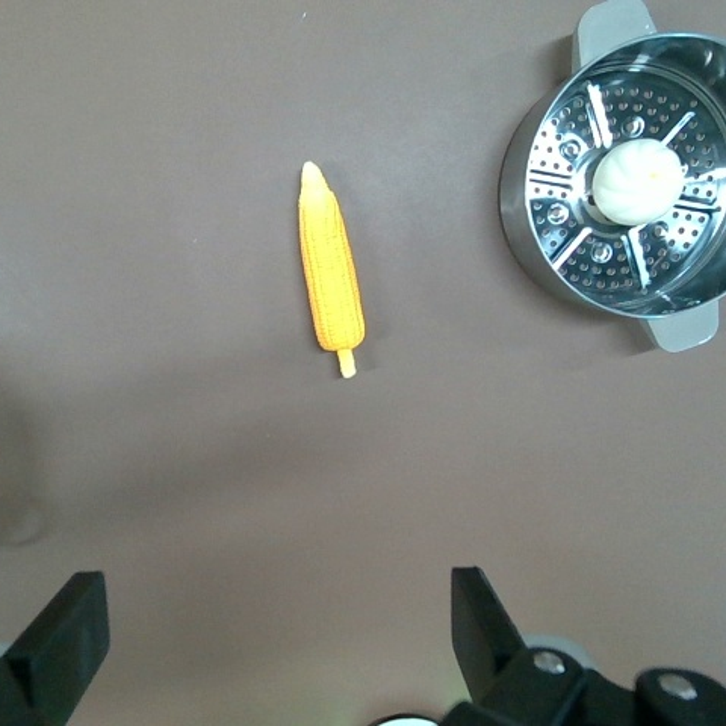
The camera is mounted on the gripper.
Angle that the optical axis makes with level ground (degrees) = 79
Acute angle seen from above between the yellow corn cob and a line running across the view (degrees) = 82
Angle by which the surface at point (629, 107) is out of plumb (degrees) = 85
